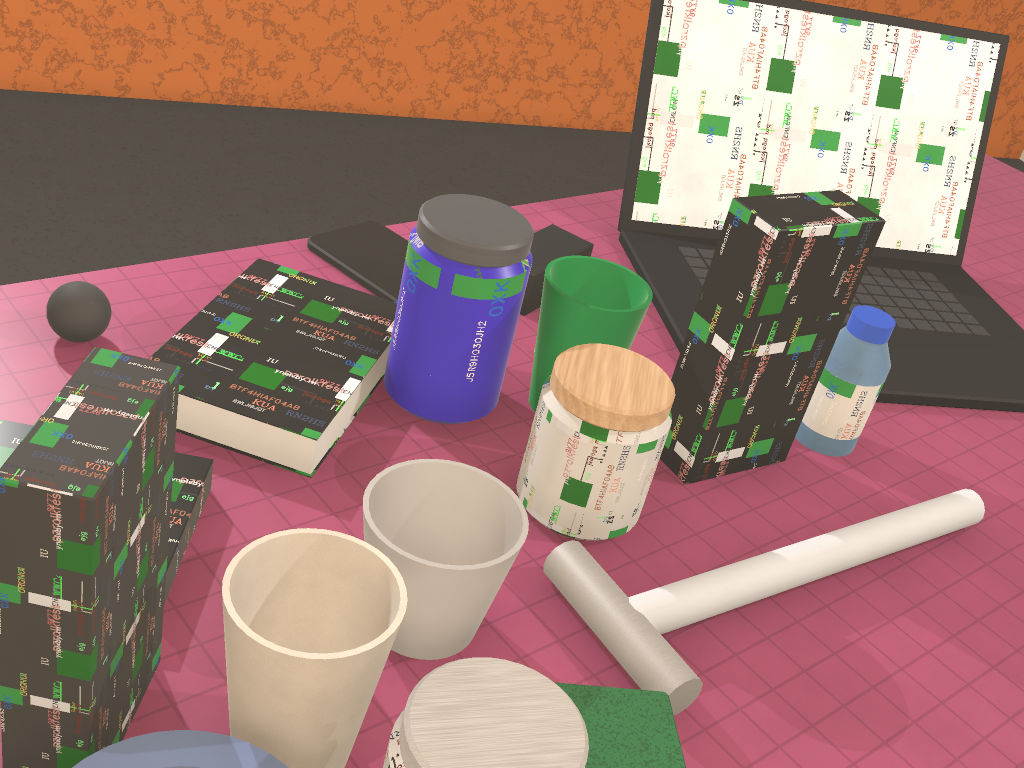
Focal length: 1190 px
[request] What is the distance between the camera and the cup @ 448,533? Reply in plain English.
[reply] Around 25.4 inches.
[request] What's the distance from my viewpoint to point 160,507? Reply in plain English.
[reply] It's 19.8 inches away.
[request] Could you check which is nearer to the camera, point 392,91 or the jar @ 595,441? Reply in plain English.
[reply] The jar @ 595,441, by the look of it.
[request] Which sits closer to the camera, the ball @ 78,311 or point 39,751, in this frame? Reply in plain English.
[reply] That's point 39,751.
[request] How much distance separates the camera from point 929,164? Reply in plain English.
[reply] Estimated at 44.7 inches.
